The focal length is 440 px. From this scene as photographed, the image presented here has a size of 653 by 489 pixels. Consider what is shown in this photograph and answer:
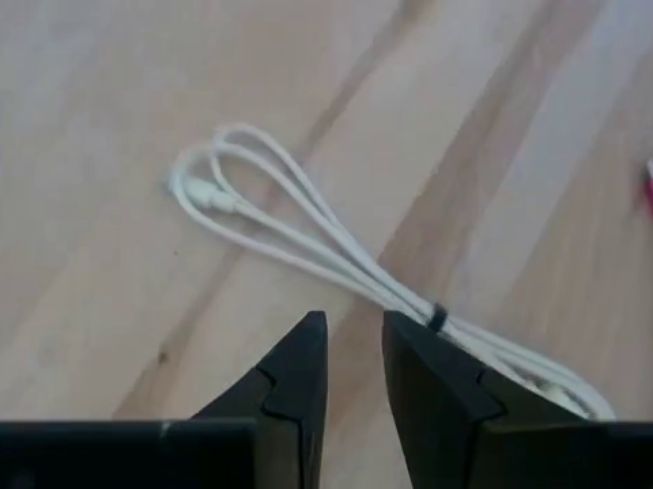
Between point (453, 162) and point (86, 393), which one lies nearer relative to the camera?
point (86, 393)

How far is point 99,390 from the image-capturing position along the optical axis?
147 mm

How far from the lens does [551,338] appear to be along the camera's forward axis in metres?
0.160

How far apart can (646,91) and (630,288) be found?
0.264 ft

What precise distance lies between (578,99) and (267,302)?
14.5cm

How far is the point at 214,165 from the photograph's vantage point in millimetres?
163

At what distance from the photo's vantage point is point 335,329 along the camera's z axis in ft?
0.510

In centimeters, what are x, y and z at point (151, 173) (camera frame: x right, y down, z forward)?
(-6.5, -2.6, 16.1)

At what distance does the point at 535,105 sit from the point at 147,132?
0.150 meters

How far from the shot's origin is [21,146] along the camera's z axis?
16.0cm

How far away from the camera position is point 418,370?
80 millimetres

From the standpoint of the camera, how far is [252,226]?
16.0 cm

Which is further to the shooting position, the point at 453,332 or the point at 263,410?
the point at 453,332

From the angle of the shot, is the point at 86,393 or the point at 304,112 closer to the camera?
the point at 86,393

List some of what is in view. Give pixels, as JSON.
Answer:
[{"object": "cream bundled cord", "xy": [321, 258]}]

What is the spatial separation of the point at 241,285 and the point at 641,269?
148mm

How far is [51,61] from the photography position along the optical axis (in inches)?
6.55

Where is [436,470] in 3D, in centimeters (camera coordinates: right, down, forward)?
(1.8, 3.8, 7.3)
